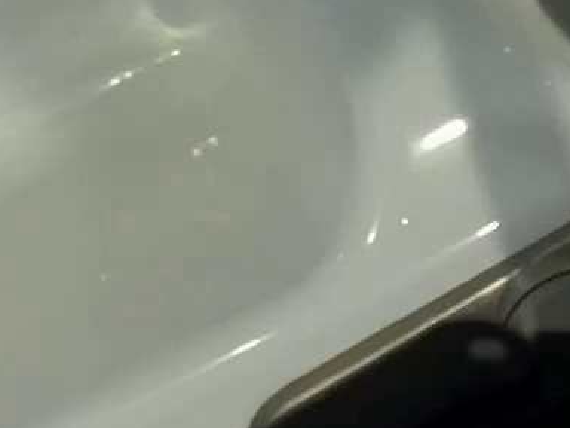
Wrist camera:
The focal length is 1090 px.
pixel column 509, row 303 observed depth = 401 mm
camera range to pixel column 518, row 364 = 116 mm
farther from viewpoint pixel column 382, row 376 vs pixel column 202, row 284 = pixel column 202, row 284
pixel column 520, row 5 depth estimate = 452 mm
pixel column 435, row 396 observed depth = 111 mm
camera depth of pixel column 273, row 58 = 518 mm
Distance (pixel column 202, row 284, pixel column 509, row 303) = 120 mm
